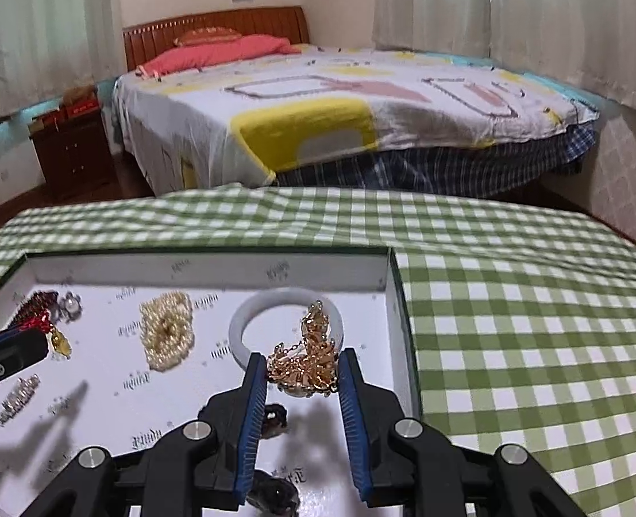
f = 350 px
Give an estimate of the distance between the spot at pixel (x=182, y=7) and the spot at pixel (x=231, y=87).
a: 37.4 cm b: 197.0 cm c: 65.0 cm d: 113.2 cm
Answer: b
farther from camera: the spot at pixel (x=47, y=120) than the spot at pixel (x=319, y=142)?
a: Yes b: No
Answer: a
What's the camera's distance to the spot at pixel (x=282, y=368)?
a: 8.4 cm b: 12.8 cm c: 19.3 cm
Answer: b
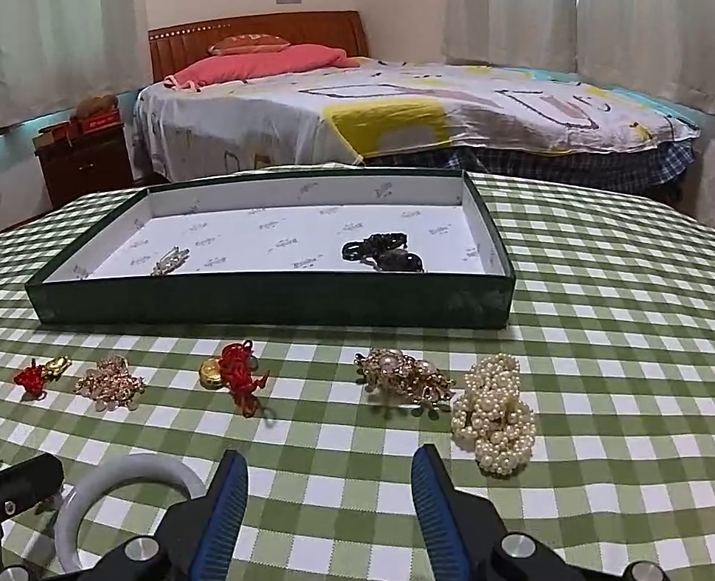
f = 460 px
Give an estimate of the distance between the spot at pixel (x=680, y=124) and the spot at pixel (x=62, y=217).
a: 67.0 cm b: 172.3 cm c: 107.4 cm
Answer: b
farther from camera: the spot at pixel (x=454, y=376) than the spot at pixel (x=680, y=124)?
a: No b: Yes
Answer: a
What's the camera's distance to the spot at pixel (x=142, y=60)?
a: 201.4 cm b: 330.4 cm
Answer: a
